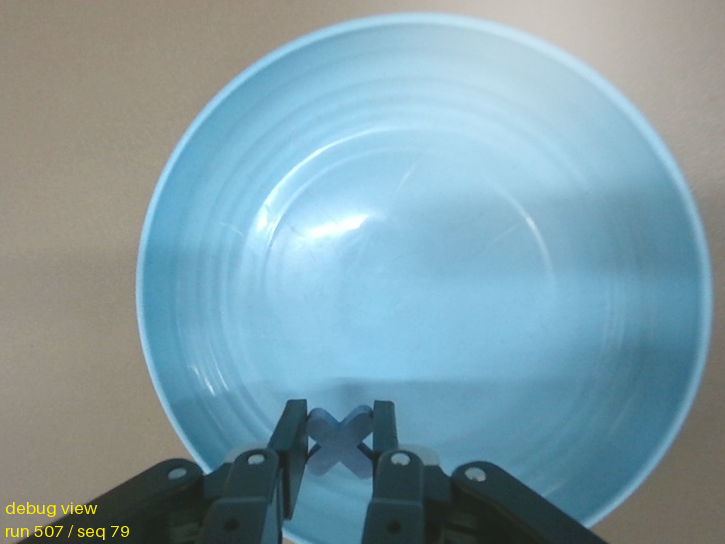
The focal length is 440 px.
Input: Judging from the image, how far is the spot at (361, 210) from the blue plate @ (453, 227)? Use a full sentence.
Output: distance from the spot at (361, 210) to the blue plate @ (453, 227) is roughly 3.6 centimeters
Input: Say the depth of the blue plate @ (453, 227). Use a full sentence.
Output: From the lens, the blue plate @ (453, 227) is about 16.7 centimeters away.
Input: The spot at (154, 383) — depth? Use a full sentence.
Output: Relative to the camera, the spot at (154, 383) sits at a depth of 17.1 centimeters.
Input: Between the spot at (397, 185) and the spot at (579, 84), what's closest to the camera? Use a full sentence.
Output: Measured from the camera, the closer of the spot at (397, 185) and the spot at (579, 84) is the spot at (579, 84).
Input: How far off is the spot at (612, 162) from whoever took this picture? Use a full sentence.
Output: The spot at (612, 162) has a depth from the camera of 14.3 centimeters.
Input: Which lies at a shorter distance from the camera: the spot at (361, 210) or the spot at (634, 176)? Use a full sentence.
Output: Looking at the spot at (361, 210) and the spot at (634, 176), what sits nearer the lens is the spot at (634, 176).
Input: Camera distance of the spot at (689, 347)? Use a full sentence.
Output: From the lens, the spot at (689, 347) is about 14.0 centimeters away.
